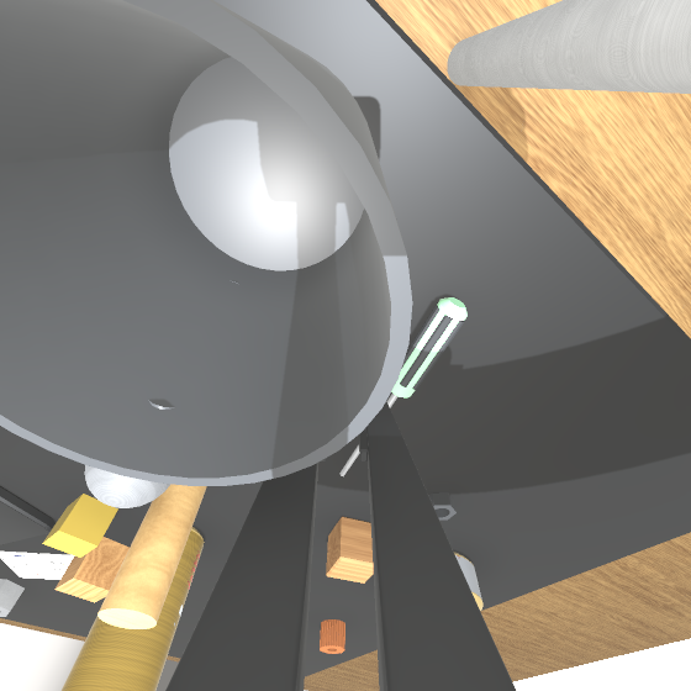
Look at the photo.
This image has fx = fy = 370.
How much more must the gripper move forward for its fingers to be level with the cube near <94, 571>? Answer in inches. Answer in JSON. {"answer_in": 2}
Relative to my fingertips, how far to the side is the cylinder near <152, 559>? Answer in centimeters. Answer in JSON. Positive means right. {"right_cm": -10}
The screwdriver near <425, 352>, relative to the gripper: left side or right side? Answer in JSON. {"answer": "right"}
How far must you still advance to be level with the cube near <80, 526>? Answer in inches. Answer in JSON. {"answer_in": 2}
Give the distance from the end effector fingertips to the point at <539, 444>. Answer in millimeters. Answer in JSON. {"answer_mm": 167}
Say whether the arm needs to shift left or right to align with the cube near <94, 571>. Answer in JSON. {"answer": "left"}
